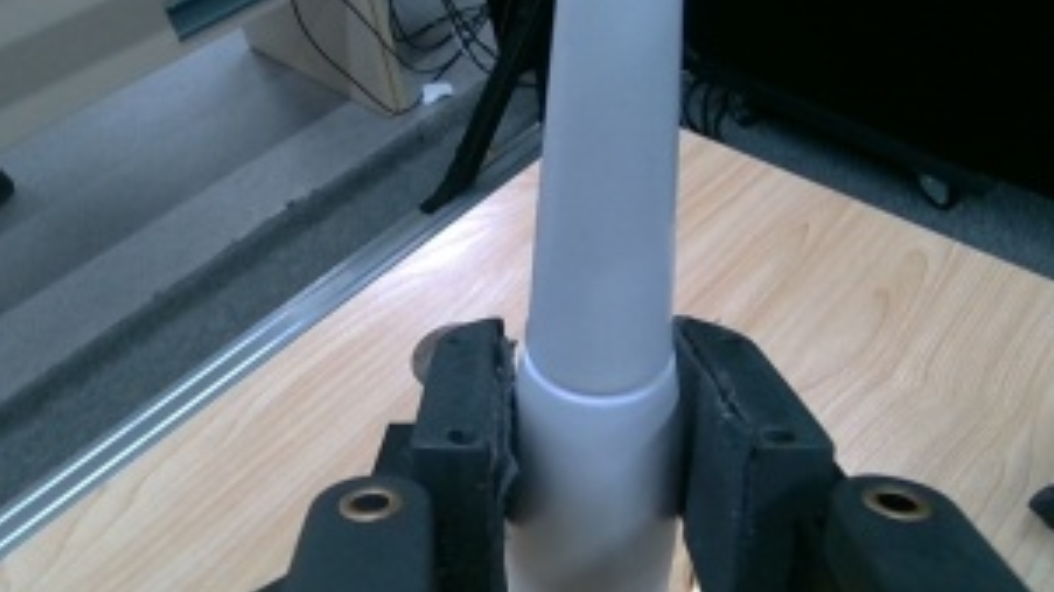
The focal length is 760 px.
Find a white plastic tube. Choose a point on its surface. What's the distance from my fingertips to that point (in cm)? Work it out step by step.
Where the fingertips would meet: at (576, 390), depth ≈ 11.4 cm
White plastic tube: at (597, 380), depth ≈ 8.7 cm
Ahead = object depth − fingertip depth = 8.7 − 11.4 = -2.7 cm
Right of the fingertips ≈ 0.0 cm
Down from the fingertips ≈ -0.3 cm
Distance = √(ahead² + right² + down²) = √((-2.7)² + 0.0² + (-0.3)²) = 2.7 cm
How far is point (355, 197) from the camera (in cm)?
152.5
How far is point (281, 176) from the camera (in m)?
1.574
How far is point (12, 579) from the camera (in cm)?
36.8
